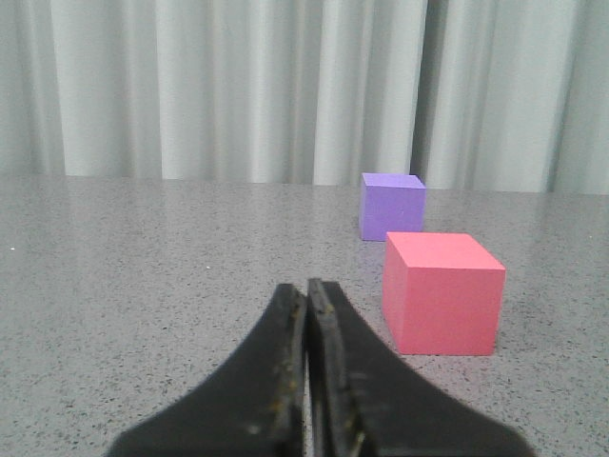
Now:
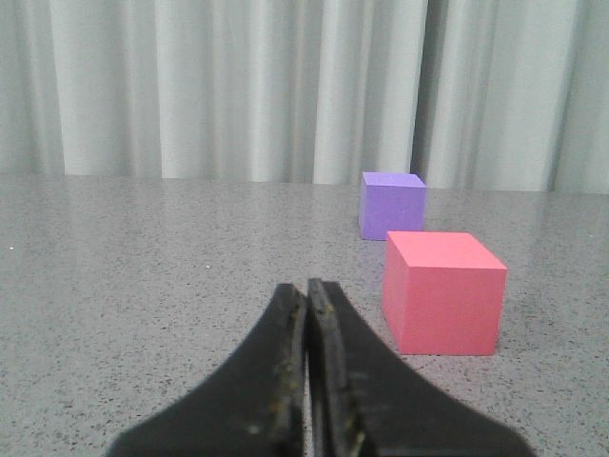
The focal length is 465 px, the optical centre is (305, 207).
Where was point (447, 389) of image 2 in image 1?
[446, 389]
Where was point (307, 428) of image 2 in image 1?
[307, 428]
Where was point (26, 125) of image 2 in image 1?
[26, 126]
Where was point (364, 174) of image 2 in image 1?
[364, 175]
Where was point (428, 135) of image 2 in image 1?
[428, 136]
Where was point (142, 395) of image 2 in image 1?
[143, 395]
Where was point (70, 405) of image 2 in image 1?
[72, 404]
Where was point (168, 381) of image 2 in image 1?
[169, 381]
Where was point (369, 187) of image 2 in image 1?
[369, 188]
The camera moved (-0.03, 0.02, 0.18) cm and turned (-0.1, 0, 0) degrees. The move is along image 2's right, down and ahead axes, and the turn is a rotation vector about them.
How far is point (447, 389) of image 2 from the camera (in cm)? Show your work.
Match in image 1: (446, 389)
Lens distortion: small
Corrected for the turn = (446, 389) rotated by (0.1, 0, 0) degrees = (446, 388)
Parallax in x = 446 - 447 = -1 px, too small to triangulate
Depth: about 26.3 cm
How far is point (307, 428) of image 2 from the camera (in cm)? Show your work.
Match in image 1: (307, 428)
Lens distortion: small
Corrected for the turn = (307, 428) rotated by (0.1, 0, 0) degrees = (307, 427)
Parallax in y = 427 - 428 = -1 px, too small to triangulate
Depth: about 23.4 cm
